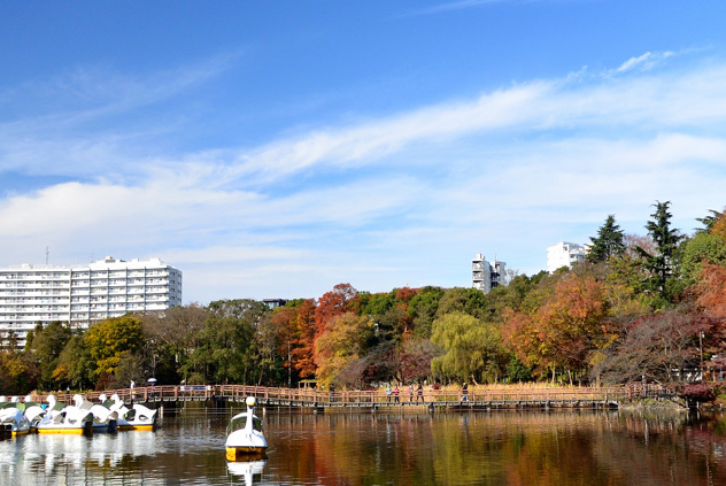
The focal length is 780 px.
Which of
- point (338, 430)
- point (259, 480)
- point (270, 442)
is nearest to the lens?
point (259, 480)

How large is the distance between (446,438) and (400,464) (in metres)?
9.09

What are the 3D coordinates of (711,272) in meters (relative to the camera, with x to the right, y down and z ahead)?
(21.23, 1.85, 46.88)

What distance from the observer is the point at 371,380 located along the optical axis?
6305cm

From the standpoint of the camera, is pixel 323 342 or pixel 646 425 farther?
pixel 323 342

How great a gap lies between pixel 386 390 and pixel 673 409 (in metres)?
22.0

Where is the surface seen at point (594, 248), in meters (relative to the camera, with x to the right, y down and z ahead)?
(20.93, 0.57, 69.92)

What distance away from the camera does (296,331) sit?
71.9 metres

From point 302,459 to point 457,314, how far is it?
1308 inches

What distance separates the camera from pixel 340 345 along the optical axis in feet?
203

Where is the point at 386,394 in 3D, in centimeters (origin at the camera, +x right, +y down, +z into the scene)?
(173, 1114, 5649)

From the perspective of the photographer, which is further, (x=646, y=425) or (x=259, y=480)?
(x=646, y=425)

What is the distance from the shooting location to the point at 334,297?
6904 cm

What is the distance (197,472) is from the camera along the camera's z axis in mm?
23178

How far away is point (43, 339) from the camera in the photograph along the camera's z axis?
76405 mm

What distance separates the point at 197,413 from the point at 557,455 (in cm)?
4042

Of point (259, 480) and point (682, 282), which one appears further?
point (682, 282)

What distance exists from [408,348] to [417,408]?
8.02 metres

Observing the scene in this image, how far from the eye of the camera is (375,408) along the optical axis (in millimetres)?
54914

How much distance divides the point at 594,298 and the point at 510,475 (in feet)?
100

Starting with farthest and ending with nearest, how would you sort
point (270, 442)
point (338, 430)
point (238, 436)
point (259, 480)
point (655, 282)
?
point (655, 282), point (338, 430), point (270, 442), point (238, 436), point (259, 480)

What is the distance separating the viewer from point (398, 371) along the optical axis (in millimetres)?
62232

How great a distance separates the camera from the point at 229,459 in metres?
25.2
